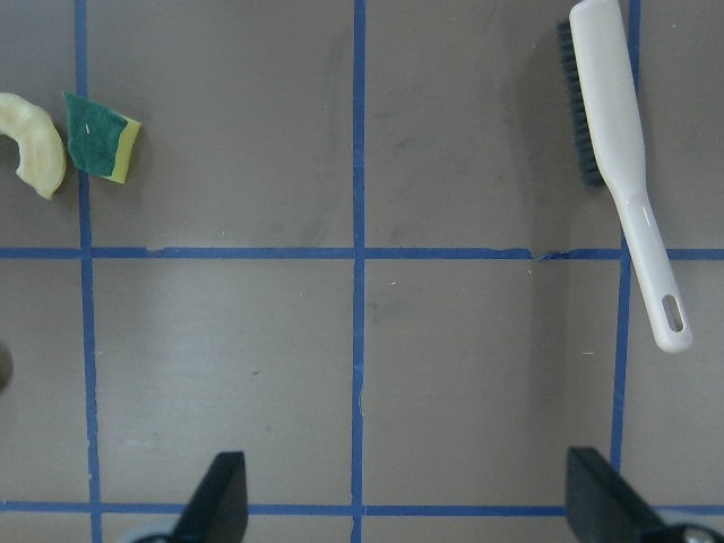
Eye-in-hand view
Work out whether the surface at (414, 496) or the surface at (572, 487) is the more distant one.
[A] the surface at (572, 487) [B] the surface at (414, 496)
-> B
